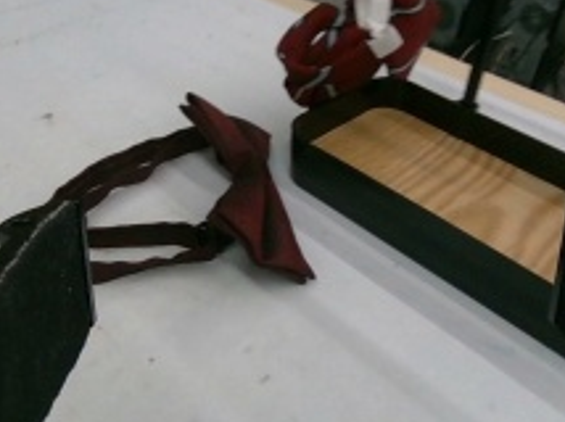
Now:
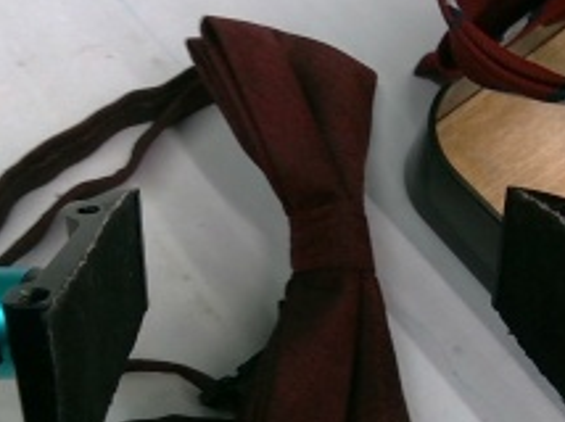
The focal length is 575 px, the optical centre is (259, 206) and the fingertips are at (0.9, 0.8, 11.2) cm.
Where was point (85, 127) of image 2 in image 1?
[125, 153]
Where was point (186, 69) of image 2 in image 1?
[177, 131]
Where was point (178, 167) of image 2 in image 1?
[173, 176]
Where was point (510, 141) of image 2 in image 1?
[339, 149]
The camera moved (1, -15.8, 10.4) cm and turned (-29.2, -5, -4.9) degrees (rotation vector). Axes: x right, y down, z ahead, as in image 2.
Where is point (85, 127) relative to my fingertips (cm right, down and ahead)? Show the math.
Same point in image 1: (125, 153)
Lens distortion: small
With the camera's turn undone = (125, 153) rotated by (29.2, 5, 4.9) degrees = (176, -197)
Shift in y = -197 - 127 = -324 px
Pixels from centre = -197 - 206 = -403 px
Depth = (focal length × move down - pixels from centre × move ahead) / shift = (575 × (-15.8) - (-403) × 10.4) / (-324) = (-9085 - (-4191.2)) / (-324) = -4893.8 / (-324) = 15.1 cm
Right of the camera = (x - centre x) × depth / focal length = (85 - 259) × 15.1 / 575 = -4.6 cm
Down from the camera = (y - centre y) × depth / focal length = (127 - 206) × 15.1 / 575 = -2.1 cm
From the fingertips = (right, down, depth) - fingertips = (-4.6, -2.1, 15.1) - (0.9, 0.8, 11.2) = (-5.5, -2.9, 3.9) cm
Between the fingers? no
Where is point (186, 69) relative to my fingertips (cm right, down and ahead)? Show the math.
Same point in image 1: (177, 131)
Lens distortion: small
With the camera's turn undone = (177, 131) rotated by (29.2, 5, 4.9) degrees = (238, -226)
Shift in y = -226 - 69 = -295 px
Pixels from centre = -226 - 206 = -432 px
Depth = (focal length × move down - pixels from centre × move ahead) / shift = (575 × (-15.8) - (-432) × 10.4) / (-295) = (-9085 - (-4492.8)) / (-295) = -4592.2 / (-295) = 15.6 cm
Right of the camera = (x - centre x) × depth / focal length = (186 - 259) × 15.6 / 575 = -2.0 cm
Down from the camera = (y - centre y) × depth / focal length = (69 - 206) × 15.6 / 575 = -3.7 cm
From the fingertips = (right, down, depth) - fingertips = (-2.0, -3.7, 15.6) - (0.9, 0.8, 11.2) = (-2.9, -4.5, 4.4) cm
Between the fingers? no
